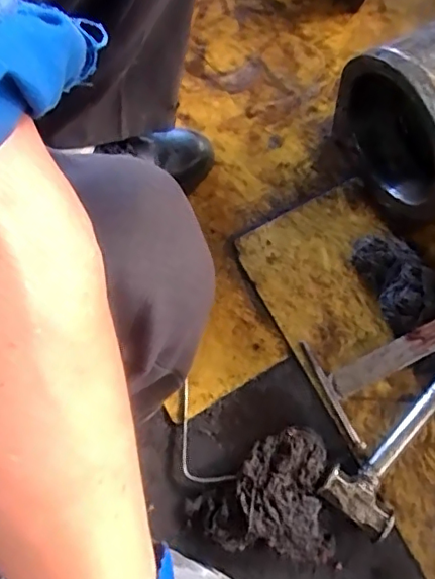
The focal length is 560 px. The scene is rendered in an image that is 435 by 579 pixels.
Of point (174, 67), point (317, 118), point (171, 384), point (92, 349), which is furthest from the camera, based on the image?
point (317, 118)

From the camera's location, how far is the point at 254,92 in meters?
0.800

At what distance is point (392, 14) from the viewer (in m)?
0.794

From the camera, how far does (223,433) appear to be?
725 millimetres

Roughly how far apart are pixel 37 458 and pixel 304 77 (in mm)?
713

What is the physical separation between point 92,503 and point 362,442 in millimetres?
520

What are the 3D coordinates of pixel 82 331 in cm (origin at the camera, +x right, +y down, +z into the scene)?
(-5.1, 1.5, 22.4)

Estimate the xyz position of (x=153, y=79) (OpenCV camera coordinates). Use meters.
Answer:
(-0.073, -0.243, 0.639)

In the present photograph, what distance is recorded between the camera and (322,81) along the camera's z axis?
801mm

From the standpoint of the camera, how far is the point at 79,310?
0.221 metres

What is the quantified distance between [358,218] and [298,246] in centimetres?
9.7

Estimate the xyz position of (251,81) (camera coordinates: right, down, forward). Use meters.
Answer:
(0.051, -0.307, 0.803)

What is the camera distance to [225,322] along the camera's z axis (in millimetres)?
752

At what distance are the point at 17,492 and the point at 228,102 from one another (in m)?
0.669

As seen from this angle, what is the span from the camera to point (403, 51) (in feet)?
1.933

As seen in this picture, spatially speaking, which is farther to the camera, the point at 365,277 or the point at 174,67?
the point at 365,277

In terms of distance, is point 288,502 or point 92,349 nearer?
point 92,349

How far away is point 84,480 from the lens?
24.4cm

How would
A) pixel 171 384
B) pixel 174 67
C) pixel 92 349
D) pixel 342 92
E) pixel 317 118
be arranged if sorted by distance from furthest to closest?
pixel 317 118, pixel 342 92, pixel 174 67, pixel 171 384, pixel 92 349

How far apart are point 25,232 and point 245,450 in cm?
56.5

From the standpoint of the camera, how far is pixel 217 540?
2.237ft

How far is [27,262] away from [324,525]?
59.3 cm

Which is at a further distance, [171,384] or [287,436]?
[287,436]
